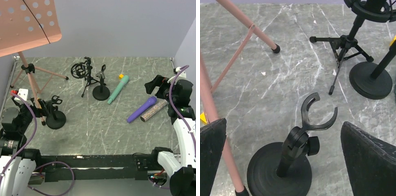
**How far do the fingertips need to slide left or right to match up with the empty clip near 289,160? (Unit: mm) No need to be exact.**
right 4 mm

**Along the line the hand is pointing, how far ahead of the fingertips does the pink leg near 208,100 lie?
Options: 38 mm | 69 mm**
69 mm

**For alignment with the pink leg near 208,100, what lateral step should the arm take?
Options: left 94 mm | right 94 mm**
left 94 mm

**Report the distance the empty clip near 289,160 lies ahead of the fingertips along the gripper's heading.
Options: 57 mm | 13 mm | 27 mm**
27 mm

